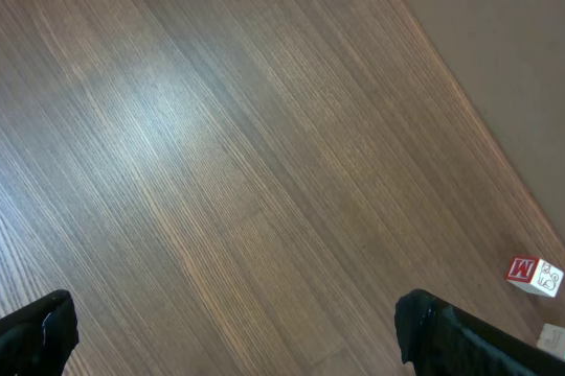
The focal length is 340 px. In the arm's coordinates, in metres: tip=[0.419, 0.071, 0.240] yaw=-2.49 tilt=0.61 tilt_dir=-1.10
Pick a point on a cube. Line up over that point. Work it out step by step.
Cube: pixel (533, 275)
Spot straight below the gripper: (209, 258)
Error right in the image ≈ 0.333 m
Error up in the image ≈ -0.015 m
Image right, in the arm's axes = (cos(yaw), sin(yaw)) = (cos(-2.49), sin(-2.49)) = (-0.795, -0.606)
Image up, in the arm's axes = (-sin(yaw), cos(yaw)) = (0.606, -0.795)
Move = error right · image right + error up · image up = 0.333 · (-0.795, -0.606) + (-0.015) · (0.606, -0.795) = (-0.274, -0.190) m
Target = tip + move = (0.419, 0.071) + (-0.274, -0.190) = (0.145, -0.119) m
Distance to move = √((-0.274)² + (-0.190)²) = 0.333 m
Lined up already (within 0.02 m)? 0.333 ≥ 0.02, so no
